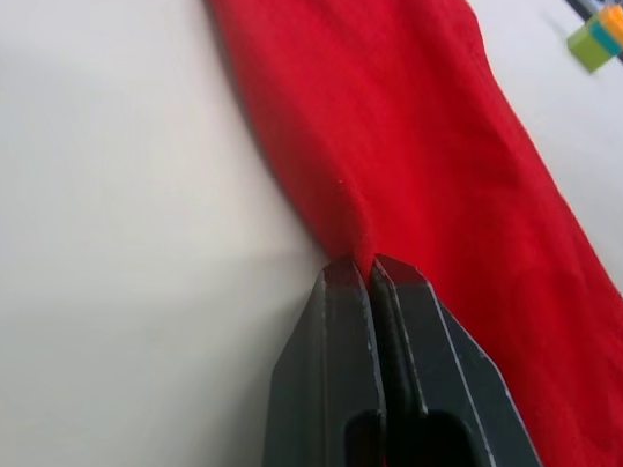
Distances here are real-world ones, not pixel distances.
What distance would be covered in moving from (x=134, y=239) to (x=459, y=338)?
6.0 cm

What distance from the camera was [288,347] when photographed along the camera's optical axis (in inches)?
2.73

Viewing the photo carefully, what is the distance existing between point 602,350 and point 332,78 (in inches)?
4.13

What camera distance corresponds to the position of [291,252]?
103 mm

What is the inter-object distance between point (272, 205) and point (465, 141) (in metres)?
0.070

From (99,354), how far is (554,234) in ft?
0.388

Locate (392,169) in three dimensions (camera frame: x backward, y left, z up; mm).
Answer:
(-122, -22, 17)

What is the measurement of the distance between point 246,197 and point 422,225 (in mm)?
46

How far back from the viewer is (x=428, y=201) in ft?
0.409

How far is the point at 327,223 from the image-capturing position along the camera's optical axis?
9.9 cm

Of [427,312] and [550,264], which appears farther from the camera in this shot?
[550,264]

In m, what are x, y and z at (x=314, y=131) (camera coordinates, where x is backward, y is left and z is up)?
(-0.106, -0.001, 0.024)

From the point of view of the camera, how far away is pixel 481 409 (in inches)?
2.27

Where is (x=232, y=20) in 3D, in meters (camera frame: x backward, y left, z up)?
(-0.123, 0.022, 0.058)

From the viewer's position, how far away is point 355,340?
6.5 centimetres

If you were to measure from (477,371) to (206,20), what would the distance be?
0.119 meters

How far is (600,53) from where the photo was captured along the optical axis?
349 mm

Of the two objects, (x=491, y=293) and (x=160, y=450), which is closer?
(x=160, y=450)

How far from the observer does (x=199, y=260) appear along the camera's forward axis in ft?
0.295

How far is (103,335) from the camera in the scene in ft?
0.244

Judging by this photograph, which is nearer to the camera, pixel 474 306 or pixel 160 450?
pixel 160 450
